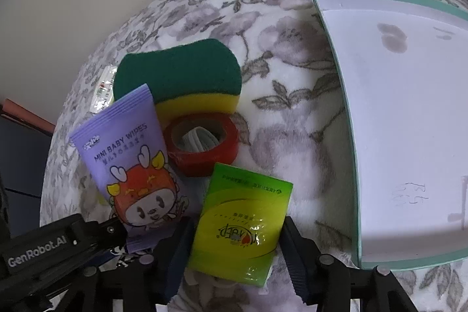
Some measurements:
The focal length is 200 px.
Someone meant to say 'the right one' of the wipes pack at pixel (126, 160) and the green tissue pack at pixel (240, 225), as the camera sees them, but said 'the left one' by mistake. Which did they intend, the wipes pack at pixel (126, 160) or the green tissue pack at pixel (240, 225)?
the green tissue pack

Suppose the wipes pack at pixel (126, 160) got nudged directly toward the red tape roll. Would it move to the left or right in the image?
right

